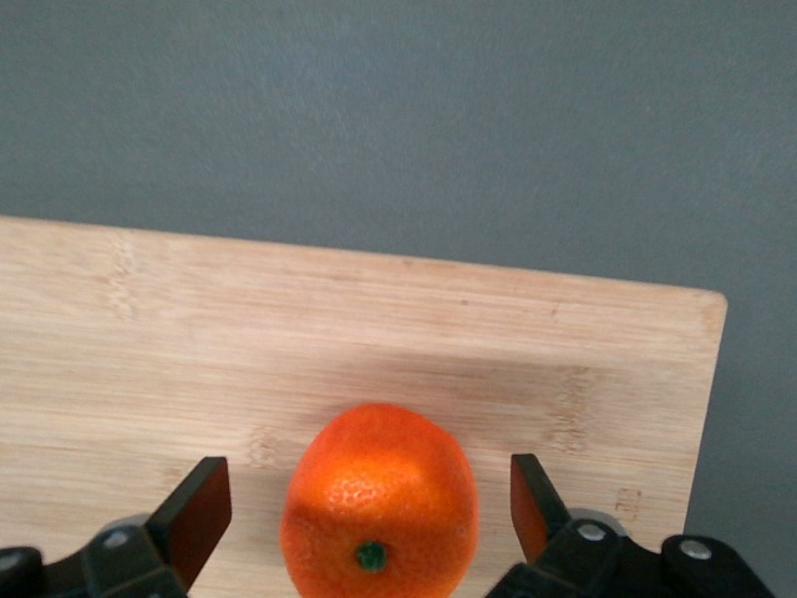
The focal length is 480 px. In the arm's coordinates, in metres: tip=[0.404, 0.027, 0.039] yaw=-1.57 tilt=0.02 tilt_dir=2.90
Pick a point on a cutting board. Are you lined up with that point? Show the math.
Cutting board: at (158, 351)
Spot straight below the gripper: (372, 486)
Gap right in the image ≈ -0.087 m
Gap up in the image ≈ 0.041 m
Image right, in the arm's axes = (cos(yaw), sin(yaw)) = (cos(-1.57), sin(-1.57)) = (0.001, -1.000)
Image up, in the arm's axes = (-sin(yaw), cos(yaw)) = (1.000, 0.001)
Move = gap right · image right + gap up · image up = -0.087 · (0.001, -1.000) + 0.041 · (1.000, 0.001) = (0.041, 0.087) m
New position = tip + move = (0.404, 0.027) + (0.041, 0.087) = (0.445, 0.114) m
Length of the move = √(0.041² + 0.087²) = 0.096 m
Lined up (within 0.02 m)? 0.096 ≥ 0.02, so no
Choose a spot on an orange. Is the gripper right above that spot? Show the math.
Orange: at (380, 517)
Spot straight below the gripper: (372, 486)
Gap right in the image ≈ 0.004 m
Gap up in the image ≈ 0.002 m
Image right, in the arm's axes = (cos(yaw), sin(yaw)) = (cos(-1.57), sin(-1.57)) = (0.001, -1.000)
Image up, in the arm's axes = (-sin(yaw), cos(yaw)) = (1.000, 0.001)
Move = gap right · image right + gap up · image up = 0.004 · (0.001, -1.000) + 0.002 · (1.000, 0.001) = (0.002, -0.004) m
New position = tip + move = (0.404, 0.027) + (0.002, -0.004) = (0.406, 0.023) m
Length of the move = √(0.002² + (-0.004)²) = 0.004 m
Lined up (within 0.02 m)? 0.004 < 0.02, so yes
